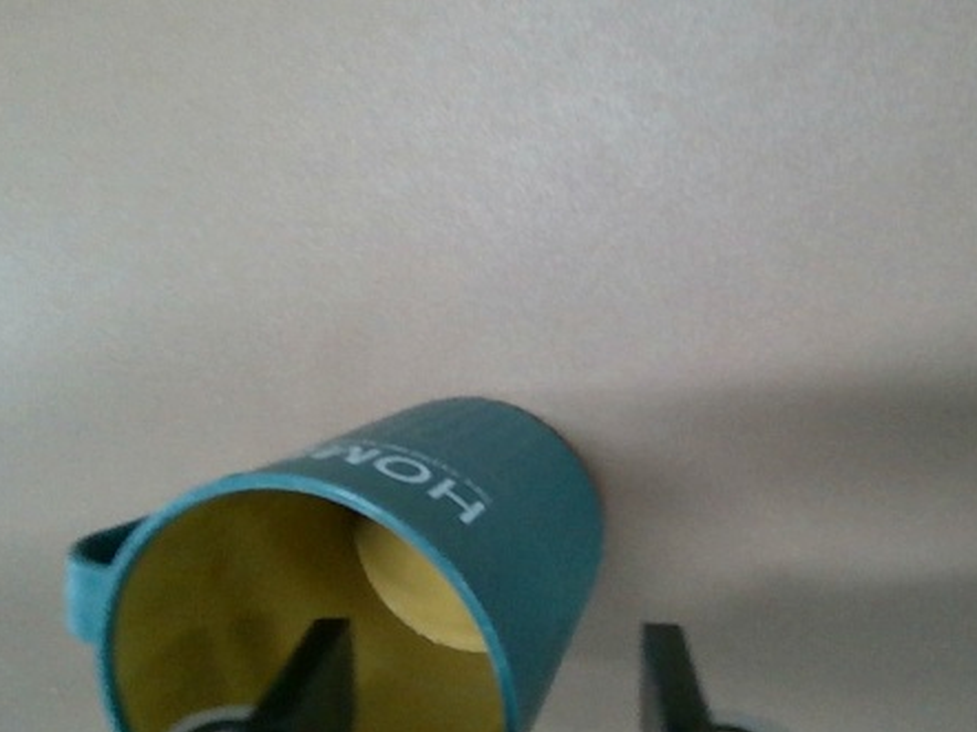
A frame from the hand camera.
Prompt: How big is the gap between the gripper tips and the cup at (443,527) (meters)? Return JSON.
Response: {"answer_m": 0.033}

